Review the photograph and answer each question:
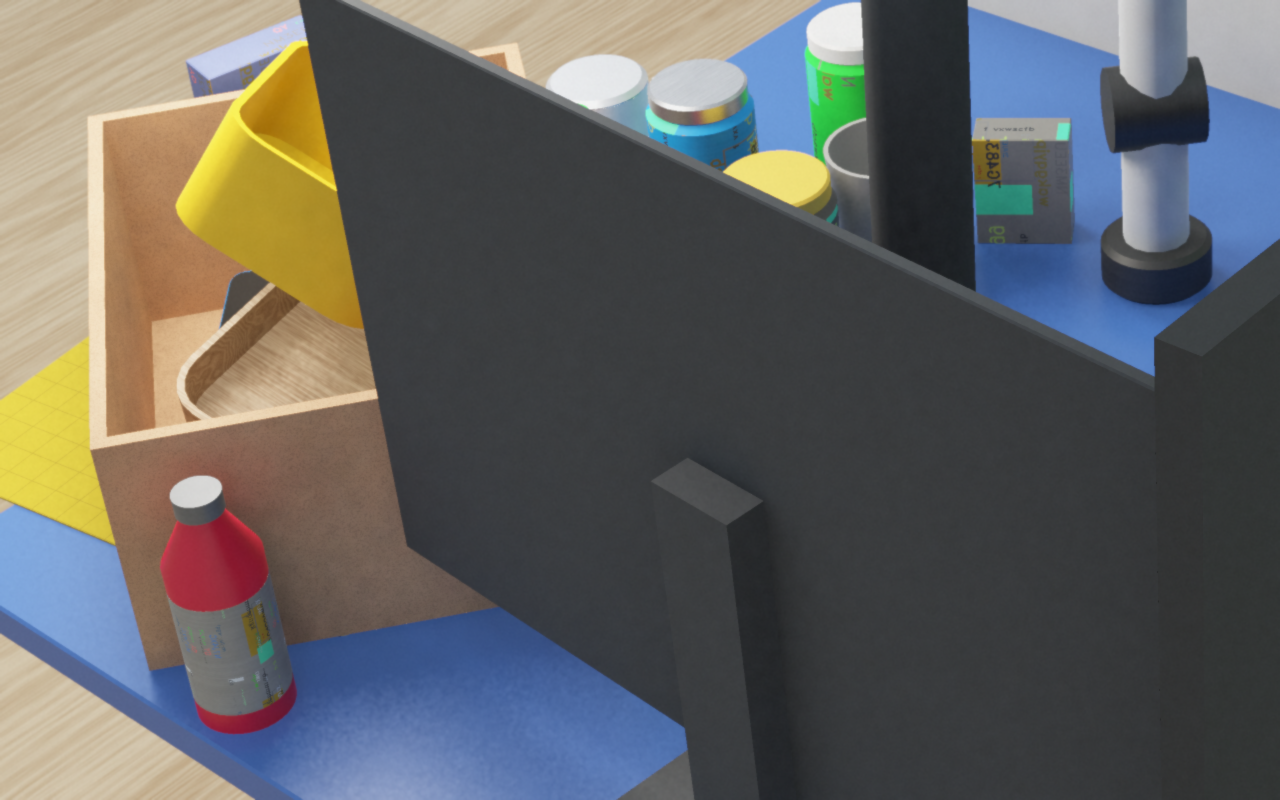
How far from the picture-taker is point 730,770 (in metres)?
1.59

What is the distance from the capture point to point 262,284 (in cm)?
211.2

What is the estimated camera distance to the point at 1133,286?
207.3 centimetres

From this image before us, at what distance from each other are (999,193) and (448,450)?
0.57 m

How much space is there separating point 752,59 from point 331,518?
2.392ft

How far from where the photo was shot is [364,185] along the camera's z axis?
5.425 ft

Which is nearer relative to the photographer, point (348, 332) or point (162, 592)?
point (162, 592)

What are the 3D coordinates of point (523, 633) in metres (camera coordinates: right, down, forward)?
(-0.071, 0.143, 1.870)

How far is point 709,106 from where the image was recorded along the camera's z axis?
2064 mm

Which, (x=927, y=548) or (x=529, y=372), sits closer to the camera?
(x=927, y=548)

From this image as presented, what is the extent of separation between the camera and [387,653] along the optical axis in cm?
186.9

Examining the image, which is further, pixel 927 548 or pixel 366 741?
pixel 366 741

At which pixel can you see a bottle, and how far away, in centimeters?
(225, 613), 177.0 centimeters

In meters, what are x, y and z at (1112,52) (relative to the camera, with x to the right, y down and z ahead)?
(0.365, -0.269, 2.361)

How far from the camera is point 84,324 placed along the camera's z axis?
141.56 inches

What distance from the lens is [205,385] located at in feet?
6.43

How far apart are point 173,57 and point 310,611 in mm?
2357

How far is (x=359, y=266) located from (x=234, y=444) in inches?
6.22
